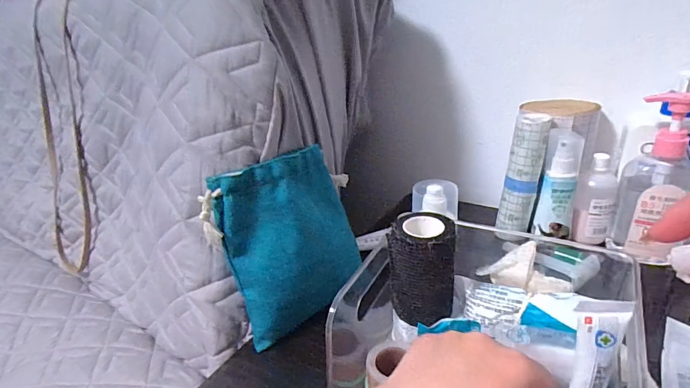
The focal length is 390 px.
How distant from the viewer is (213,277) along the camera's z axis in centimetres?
37.6

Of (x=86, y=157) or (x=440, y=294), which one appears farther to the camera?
(x=86, y=157)

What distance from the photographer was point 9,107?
2.588 ft

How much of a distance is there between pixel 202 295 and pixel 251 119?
17.5cm

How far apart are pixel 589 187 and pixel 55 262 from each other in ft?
2.92

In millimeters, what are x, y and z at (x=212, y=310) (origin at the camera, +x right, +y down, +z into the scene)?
(-128, 112, 377)

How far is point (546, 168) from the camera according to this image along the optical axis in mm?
440

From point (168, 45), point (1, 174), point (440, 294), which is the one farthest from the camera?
point (1, 174)

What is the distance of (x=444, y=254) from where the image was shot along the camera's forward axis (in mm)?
276

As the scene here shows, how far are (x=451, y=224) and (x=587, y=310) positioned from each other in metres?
0.10

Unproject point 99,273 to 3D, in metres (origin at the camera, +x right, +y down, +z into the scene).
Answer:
(-0.397, 0.129, 0.633)

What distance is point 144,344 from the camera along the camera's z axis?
520mm

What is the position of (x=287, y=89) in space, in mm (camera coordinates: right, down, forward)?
(-54, -98, 367)

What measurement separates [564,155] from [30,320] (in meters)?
0.76

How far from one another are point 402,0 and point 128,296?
593 millimetres

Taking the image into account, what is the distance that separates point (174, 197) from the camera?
38.8cm

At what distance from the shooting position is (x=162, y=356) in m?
0.49

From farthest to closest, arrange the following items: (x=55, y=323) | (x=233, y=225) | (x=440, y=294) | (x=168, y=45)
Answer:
(x=55, y=323) → (x=168, y=45) → (x=233, y=225) → (x=440, y=294)

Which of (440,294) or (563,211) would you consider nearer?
(440,294)

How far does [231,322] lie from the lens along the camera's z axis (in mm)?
382

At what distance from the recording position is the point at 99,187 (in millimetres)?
611

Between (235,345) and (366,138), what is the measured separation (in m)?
0.38

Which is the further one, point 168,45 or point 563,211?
point 563,211
